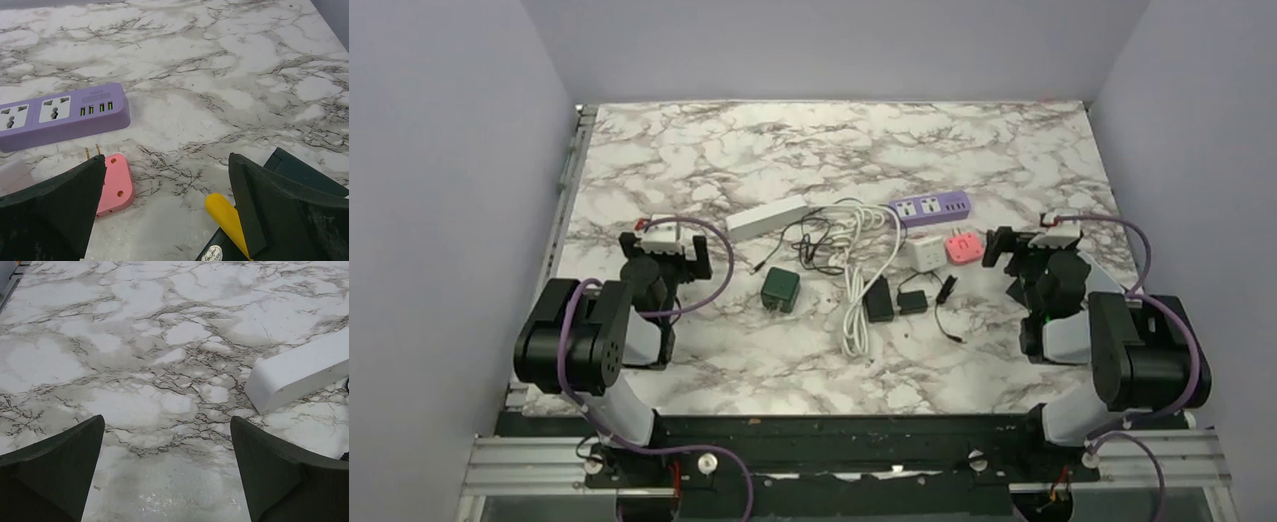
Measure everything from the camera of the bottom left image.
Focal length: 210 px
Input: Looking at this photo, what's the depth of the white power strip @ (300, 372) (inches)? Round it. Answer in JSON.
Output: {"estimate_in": 7}
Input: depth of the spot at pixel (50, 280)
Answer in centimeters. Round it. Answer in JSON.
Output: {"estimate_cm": 35}
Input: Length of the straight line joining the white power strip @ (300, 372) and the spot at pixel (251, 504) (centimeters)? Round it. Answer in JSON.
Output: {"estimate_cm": 12}
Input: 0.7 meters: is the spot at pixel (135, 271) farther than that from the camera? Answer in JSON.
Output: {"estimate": false}
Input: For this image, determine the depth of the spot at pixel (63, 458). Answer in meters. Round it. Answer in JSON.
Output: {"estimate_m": 0.10}
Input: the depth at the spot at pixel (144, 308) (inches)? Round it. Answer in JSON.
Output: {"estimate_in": 12}
